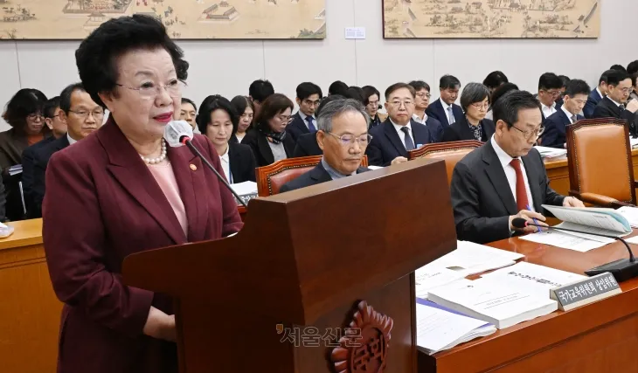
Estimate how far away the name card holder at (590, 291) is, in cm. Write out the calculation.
Endpoints: (551, 298), (614, 277)
Actual span ≈ 16.8 cm
Span in the image = sqrt((614 - 551)^2 + (298 - 277)^2) = 66 px
Focal length ≈ 590 px
Depth = focal length * actual span / span in the image = 590 * 16.8 / 66 = 150.2 cm
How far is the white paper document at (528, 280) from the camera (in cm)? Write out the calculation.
Endpoints: (482, 276), (586, 277)
Actual span ≈ 29.3 cm
Span in the image = sqrt((586 - 482)^2 + (277 - 276)^2) = 104 px
Depth = focal length * actual span / span in the image = 590 * 29.3 / 104 = 166.2 cm
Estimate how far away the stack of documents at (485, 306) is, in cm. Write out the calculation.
Endpoints: (428, 293), (557, 308)
Actual span ≈ 31.6 cm
Span in the image = sqrt((557 - 428)^2 + (308 - 293)^2) = 130 px
Depth = focal length * actual span / span in the image = 590 * 31.6 / 130 = 143.4 cm
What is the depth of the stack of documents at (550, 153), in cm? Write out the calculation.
Endpoints: (534, 147), (566, 151)
Actual span ≈ 22.1 cm
Span in the image = sqrt((566 - 534)^2 + (151 - 147)^2) = 32 px
Depth = focal length * actual span / span in the image = 590 * 22.1 / 32 = 407.5 cm
